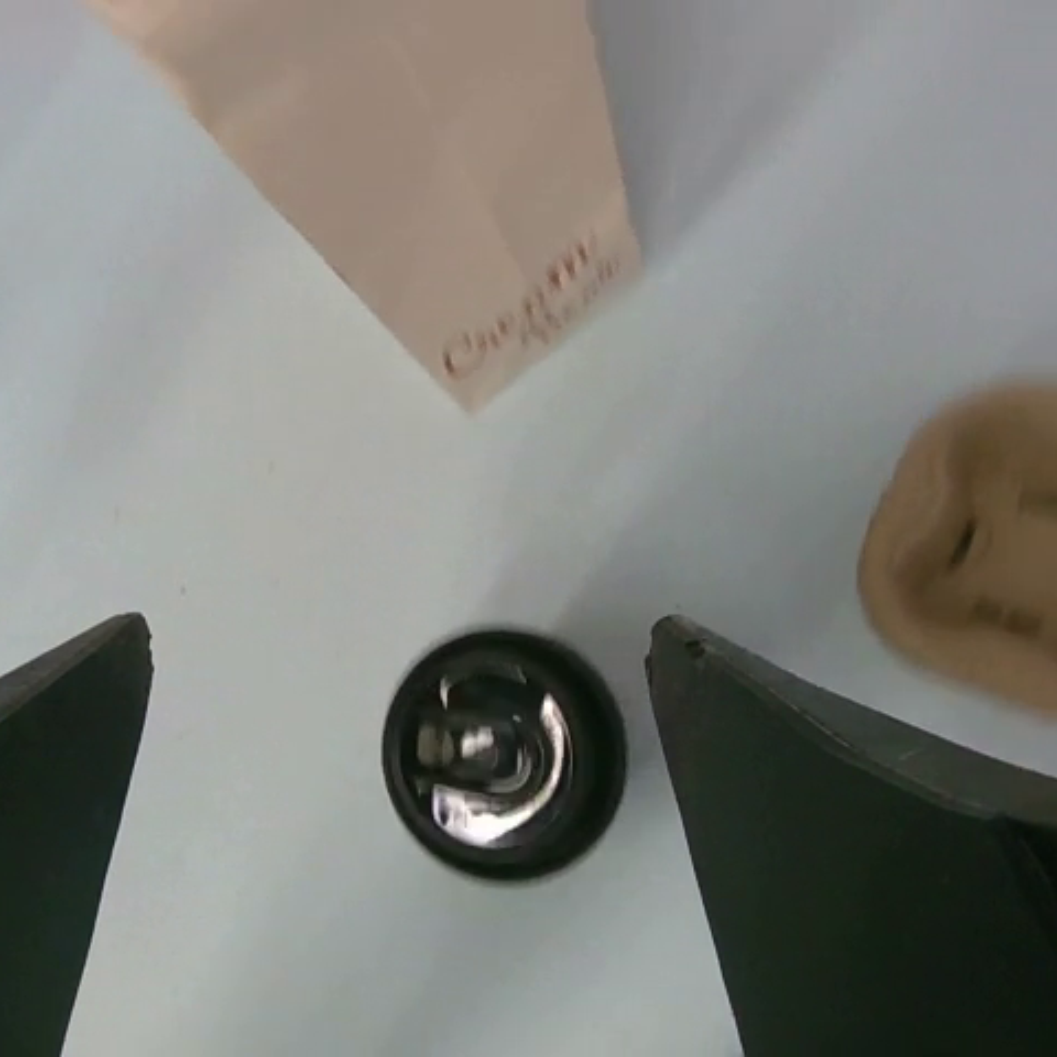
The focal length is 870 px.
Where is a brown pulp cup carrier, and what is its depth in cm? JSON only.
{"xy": [978, 562], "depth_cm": 32.1}
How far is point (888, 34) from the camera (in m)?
0.385
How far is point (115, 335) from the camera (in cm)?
54.0
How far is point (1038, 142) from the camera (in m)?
0.354
